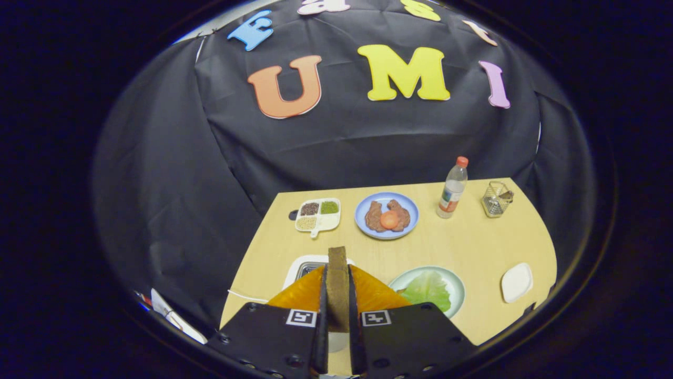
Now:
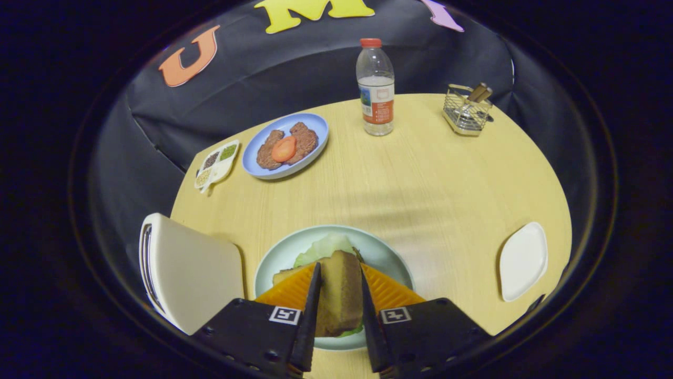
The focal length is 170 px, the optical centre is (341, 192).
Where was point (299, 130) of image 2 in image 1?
[395, 207]
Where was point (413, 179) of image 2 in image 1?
[462, 246]
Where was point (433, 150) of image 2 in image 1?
[473, 228]
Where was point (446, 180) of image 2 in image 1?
[477, 246]
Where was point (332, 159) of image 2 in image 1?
[419, 231]
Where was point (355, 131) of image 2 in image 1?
[430, 212]
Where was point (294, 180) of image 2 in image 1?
[397, 242]
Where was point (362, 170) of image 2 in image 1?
[436, 239]
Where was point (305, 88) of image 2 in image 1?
[388, 164]
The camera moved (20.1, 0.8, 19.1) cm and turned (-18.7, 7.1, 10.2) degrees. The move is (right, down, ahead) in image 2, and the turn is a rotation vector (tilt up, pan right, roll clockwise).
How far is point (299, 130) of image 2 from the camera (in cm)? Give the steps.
In image 1: (395, 207)
Lens distortion: too large to triangulate
Depth by eye: about 35.6 cm
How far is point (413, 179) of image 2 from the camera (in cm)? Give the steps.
In image 1: (462, 246)
Lens distortion: too large to triangulate
Depth by eye: about 25.7 cm
